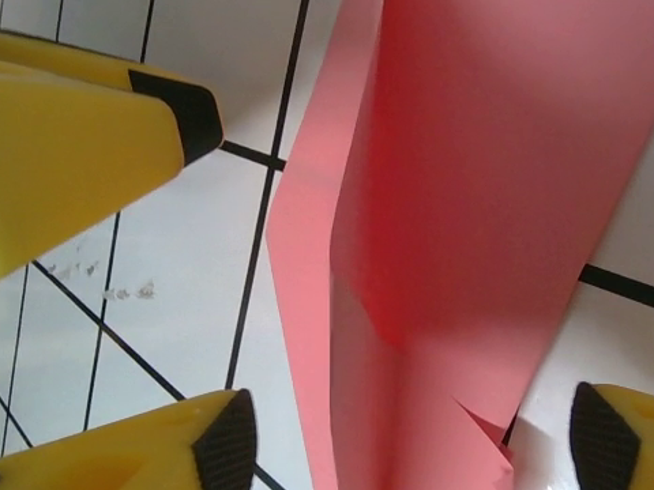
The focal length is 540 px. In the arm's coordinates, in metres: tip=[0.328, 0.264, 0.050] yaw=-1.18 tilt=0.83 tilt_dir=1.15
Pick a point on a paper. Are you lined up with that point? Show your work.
Paper: pixel (497, 79)
Spot straight below the gripper: (513, 380)
Offset right in the image ~ 0.001 m
Offset up in the image ~ 0.069 m
Image right, in the arm's axes = (cos(yaw), sin(yaw)) = (cos(-1.18), sin(-1.18)) = (0.381, -0.925)
Image up, in the arm's axes = (-sin(yaw), cos(yaw)) = (0.925, 0.381)
Move = offset right * image right + offset up * image up = 0.001 * (0.381, -0.925) + 0.069 * (0.925, 0.381) = (0.064, 0.025) m
Goal = tip + move = (0.328, 0.264) + (0.064, 0.025) = (0.392, 0.289) m
Distance to move = sqrt(0.064**2 + 0.025**2) = 0.069 m
Lined up (within 0.02 m)? 0.069 >= 0.02, so no
